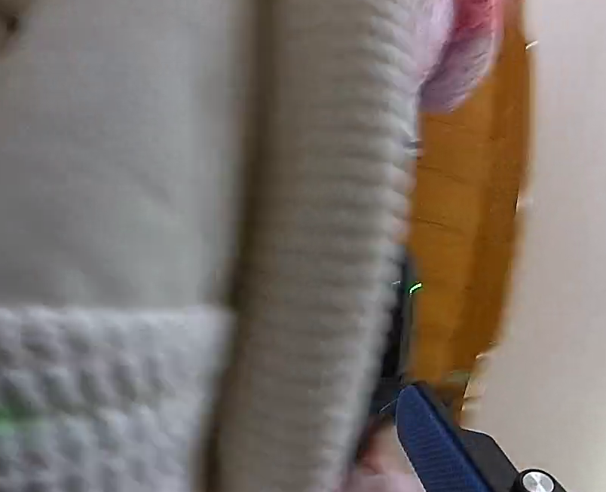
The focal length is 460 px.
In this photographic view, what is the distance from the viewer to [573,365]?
1553 mm

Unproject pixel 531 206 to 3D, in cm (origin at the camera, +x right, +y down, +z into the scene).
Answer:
(90.0, -15.7, 164.4)

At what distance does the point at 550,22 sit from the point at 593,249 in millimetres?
1010

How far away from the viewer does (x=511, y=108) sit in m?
1.626

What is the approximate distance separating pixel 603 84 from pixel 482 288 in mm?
1110

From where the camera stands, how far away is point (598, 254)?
5.190 ft

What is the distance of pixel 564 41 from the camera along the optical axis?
66.48 inches

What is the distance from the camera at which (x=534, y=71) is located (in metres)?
1.698

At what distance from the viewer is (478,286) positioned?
1576 mm

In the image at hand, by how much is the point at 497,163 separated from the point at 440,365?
29.87 inches

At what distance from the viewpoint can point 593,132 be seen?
1.627 meters

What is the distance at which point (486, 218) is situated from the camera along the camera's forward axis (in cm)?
159.7

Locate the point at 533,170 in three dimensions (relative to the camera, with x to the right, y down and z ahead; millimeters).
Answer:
(923, -297, 1657)

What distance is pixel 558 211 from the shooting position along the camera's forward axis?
1625mm

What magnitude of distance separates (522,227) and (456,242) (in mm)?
315

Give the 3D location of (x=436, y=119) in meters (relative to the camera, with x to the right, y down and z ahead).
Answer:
(0.501, -0.459, 1.607)

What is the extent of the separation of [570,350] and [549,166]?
716 millimetres
